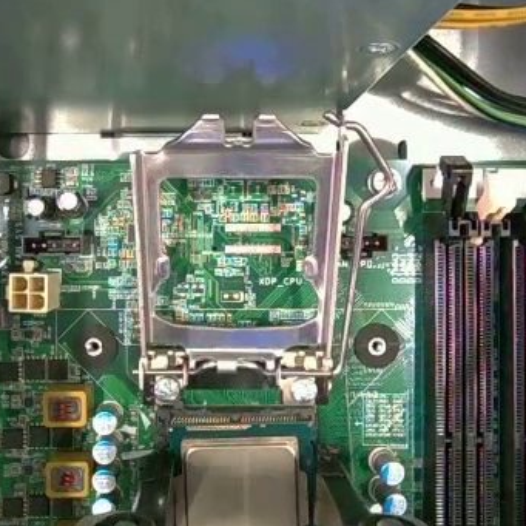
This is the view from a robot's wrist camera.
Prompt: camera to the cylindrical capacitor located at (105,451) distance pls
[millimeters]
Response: 154 millimetres

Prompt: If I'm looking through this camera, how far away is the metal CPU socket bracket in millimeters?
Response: 158 millimetres

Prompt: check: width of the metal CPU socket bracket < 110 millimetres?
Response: Yes

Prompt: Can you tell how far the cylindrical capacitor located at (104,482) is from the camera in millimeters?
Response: 155 millimetres

